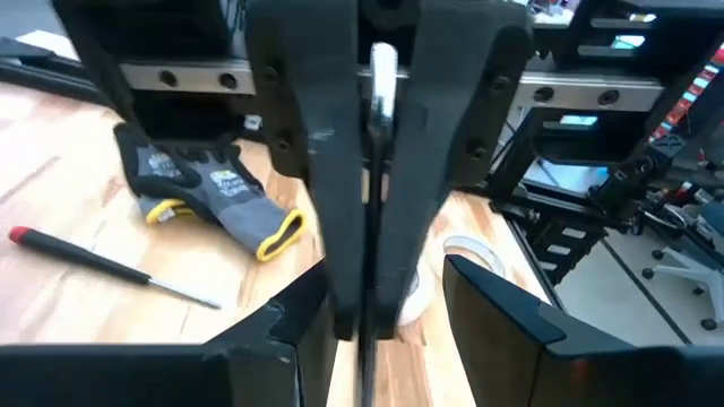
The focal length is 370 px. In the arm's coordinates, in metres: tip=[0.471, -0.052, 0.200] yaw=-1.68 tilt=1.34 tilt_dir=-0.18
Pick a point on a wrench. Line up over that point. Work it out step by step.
Wrench: at (382, 85)
Where the gripper would land: (398, 271)
Offset right in the image ≈ -0.021 m
Offset up in the image ≈ 0.006 m
Image right, in the arm's axes = (cos(yaw), sin(yaw)) = (cos(-1.68), sin(-1.68)) = (-0.109, -0.994)
Image up, in the arm's axes = (-sin(yaw), cos(yaw)) = (0.994, -0.109)
Move = offset right × image right + offset up × image up = -0.021 × (-0.109, -0.994) + 0.006 × (0.994, -0.109) = (0.008, 0.020) m
Goal = tip + move = (0.471, -0.052) + (0.008, 0.020) = (0.479, -0.032) m
Distance to move = √(0.008² + 0.020²) = 0.022 m
Already lined up (within 0.02 m)? 0.022 ≥ 0.02, so no
